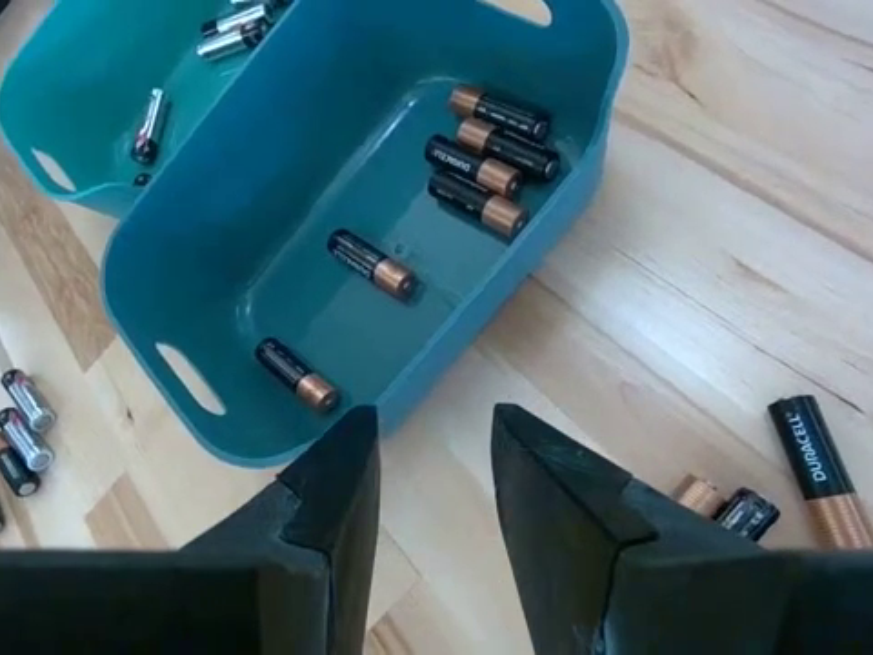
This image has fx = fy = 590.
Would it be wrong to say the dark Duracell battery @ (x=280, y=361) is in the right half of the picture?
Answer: yes
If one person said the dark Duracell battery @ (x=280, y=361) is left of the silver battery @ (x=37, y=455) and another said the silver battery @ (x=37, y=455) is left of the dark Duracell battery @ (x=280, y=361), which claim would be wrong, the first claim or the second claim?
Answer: the first claim
